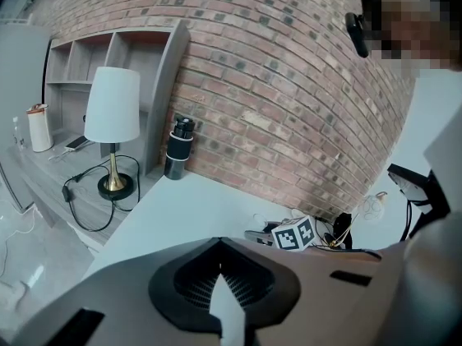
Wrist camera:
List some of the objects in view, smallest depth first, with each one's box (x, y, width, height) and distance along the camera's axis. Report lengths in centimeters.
- black and white marker cube: [271, 216, 44, 35]; 23.9 cm
- black tumbler bottle: [164, 118, 31, 62]; 42.3 cm

